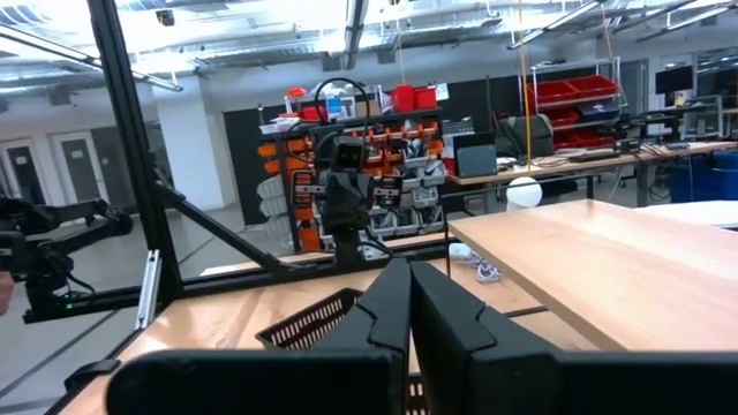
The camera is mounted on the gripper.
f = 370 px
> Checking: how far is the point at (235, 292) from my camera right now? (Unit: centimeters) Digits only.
73.1
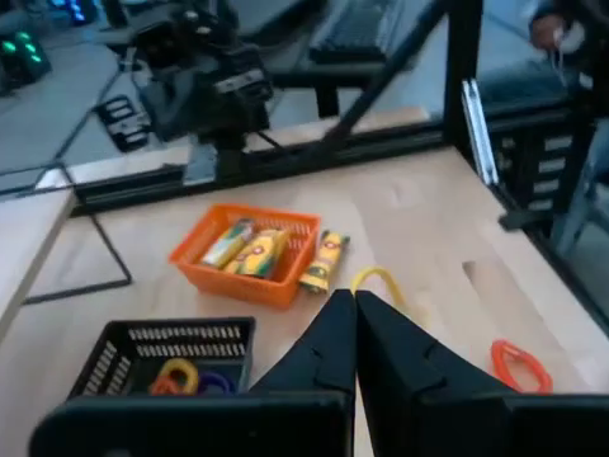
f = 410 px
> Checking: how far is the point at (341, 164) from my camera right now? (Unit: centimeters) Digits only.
67.6
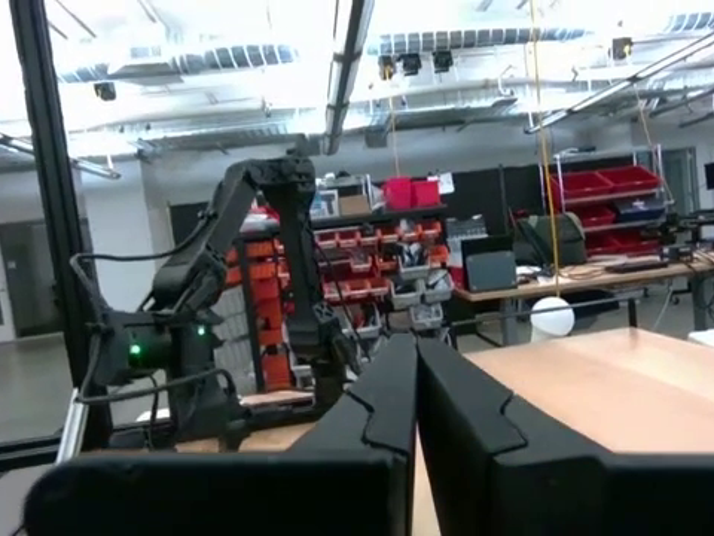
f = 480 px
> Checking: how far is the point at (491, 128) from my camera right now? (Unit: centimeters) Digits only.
474.1
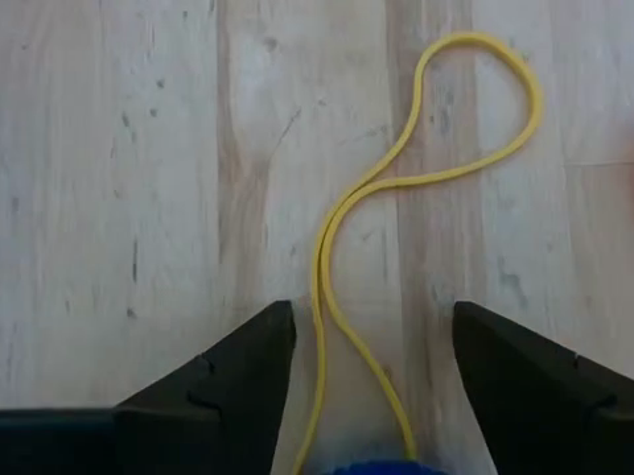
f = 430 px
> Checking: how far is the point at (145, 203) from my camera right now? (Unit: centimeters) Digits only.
11.7
